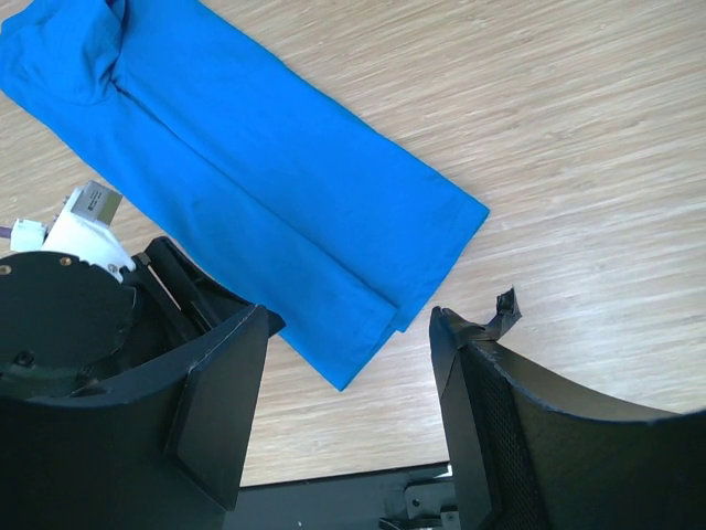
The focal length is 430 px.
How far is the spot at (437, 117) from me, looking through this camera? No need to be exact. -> 0.40 meters
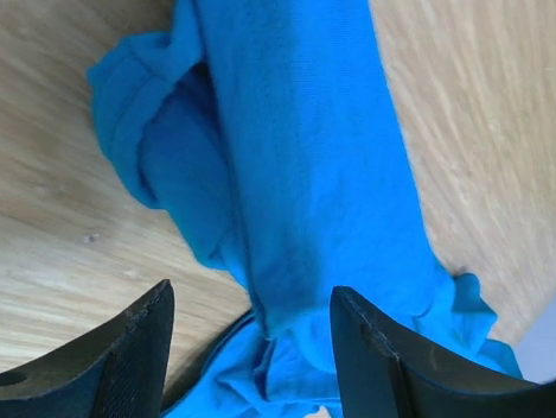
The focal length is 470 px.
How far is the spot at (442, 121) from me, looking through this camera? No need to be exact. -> 0.26 meters
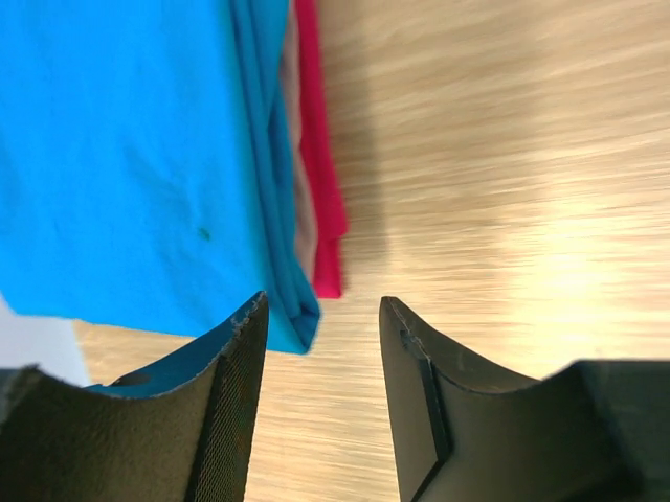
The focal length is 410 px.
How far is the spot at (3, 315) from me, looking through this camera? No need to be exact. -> 0.34 meters
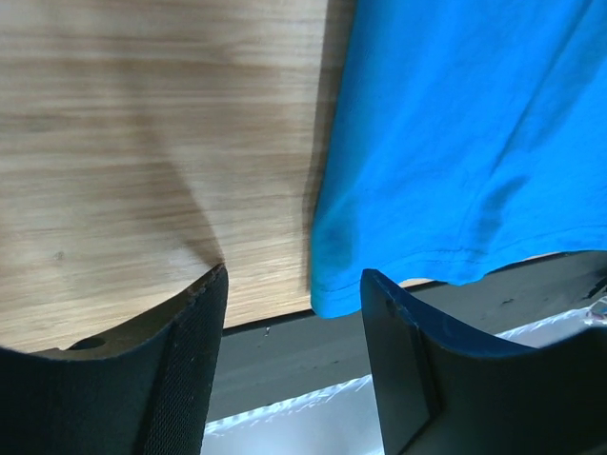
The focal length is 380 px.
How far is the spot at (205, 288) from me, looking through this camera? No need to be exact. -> 0.12 meters
